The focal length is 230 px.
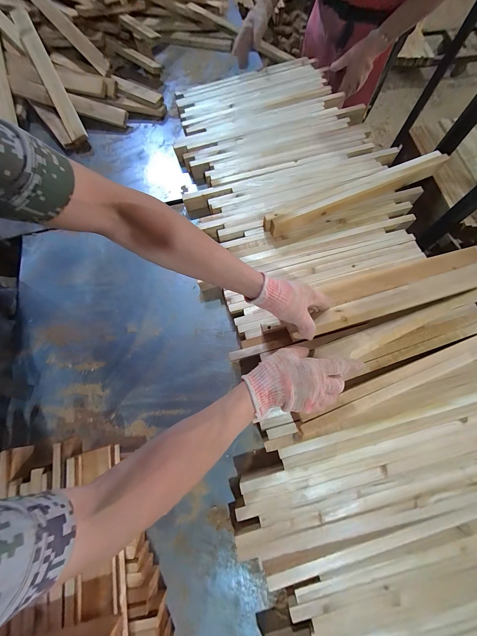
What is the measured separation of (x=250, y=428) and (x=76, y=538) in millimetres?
338

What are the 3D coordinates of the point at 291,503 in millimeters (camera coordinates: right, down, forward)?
(99, 337, 438)

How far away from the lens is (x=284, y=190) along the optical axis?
617mm

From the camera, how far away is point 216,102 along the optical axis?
2.377ft

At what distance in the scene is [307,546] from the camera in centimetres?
41.7

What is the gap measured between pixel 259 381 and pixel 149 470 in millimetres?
173

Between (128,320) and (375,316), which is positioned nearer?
(375,316)

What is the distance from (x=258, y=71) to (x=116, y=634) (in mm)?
1354

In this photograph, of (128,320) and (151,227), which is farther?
(128,320)

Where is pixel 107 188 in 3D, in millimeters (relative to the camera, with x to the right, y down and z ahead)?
(-153, -154, 269)

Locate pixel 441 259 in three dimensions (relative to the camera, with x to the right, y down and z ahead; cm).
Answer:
(47.5, -14.0, 51.4)

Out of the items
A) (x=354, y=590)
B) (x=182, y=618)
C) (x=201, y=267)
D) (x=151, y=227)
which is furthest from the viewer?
(x=182, y=618)

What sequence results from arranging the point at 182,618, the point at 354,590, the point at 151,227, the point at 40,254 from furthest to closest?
the point at 40,254 > the point at 182,618 > the point at 354,590 > the point at 151,227

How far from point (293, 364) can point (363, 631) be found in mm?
440

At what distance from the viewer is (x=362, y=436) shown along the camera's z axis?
0.452m

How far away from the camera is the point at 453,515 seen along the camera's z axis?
41.0 centimetres

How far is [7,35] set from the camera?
79.0cm

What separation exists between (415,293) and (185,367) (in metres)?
0.509

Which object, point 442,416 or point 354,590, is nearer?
point 354,590

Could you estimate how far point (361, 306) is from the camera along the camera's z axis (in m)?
0.430

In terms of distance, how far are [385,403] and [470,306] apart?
26.6 centimetres

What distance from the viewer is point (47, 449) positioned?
0.534 m

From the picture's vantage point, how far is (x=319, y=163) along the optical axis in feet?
2.081
